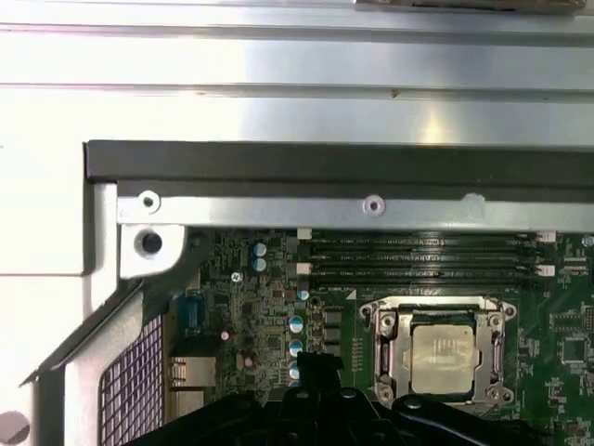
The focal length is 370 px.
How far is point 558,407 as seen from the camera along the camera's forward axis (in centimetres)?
24.3

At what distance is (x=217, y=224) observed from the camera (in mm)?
83

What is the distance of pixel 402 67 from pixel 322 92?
0.061 metres

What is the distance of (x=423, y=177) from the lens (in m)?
0.083

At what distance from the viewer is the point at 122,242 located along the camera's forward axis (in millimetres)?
83

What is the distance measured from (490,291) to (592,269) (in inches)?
2.83

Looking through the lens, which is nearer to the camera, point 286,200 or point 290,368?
point 286,200

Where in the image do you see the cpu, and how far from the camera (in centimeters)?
(445,357), 23.1 centimeters

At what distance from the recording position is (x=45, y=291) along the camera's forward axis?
8.3 cm

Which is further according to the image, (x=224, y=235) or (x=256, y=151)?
(x=224, y=235)

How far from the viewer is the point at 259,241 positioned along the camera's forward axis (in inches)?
9.19

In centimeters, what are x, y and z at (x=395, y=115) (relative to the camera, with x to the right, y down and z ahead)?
(7.1, -8.1, 26.4)

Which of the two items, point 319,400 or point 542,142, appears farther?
point 542,142

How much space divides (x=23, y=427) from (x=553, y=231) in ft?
0.462

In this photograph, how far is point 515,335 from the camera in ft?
0.790

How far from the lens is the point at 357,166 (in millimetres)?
82

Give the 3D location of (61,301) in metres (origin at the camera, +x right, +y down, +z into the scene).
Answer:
(-0.054, 0.017, 0.083)

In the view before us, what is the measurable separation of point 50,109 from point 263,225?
24.2 cm
